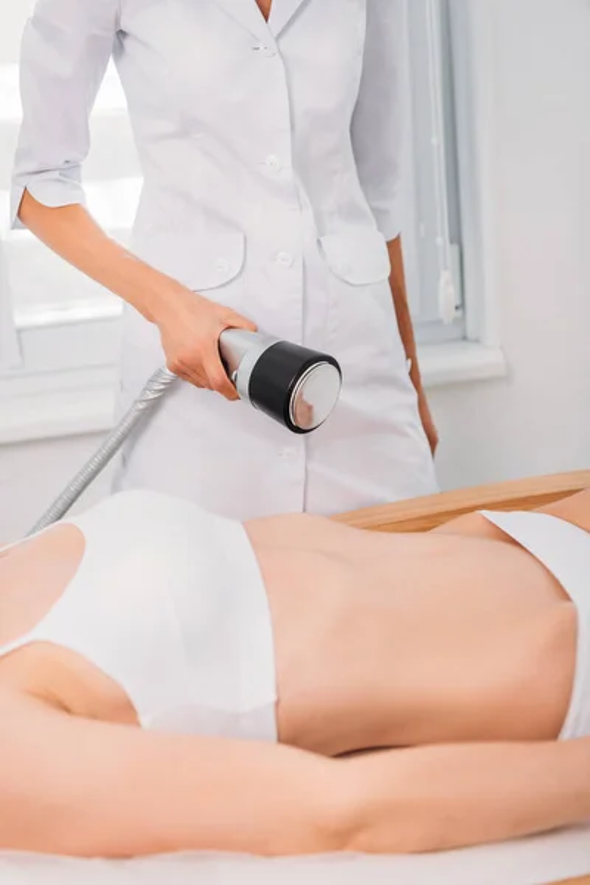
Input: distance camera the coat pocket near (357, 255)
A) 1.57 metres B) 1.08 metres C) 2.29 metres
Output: C)
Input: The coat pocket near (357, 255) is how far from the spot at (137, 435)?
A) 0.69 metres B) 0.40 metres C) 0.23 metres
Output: B)
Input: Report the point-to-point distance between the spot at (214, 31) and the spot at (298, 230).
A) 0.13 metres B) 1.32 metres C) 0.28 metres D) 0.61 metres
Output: C)
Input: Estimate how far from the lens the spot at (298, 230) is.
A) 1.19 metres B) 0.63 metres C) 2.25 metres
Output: C)
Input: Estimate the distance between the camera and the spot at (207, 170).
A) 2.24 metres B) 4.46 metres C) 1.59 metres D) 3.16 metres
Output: A)
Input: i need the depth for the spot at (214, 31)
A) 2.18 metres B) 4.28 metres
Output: A)
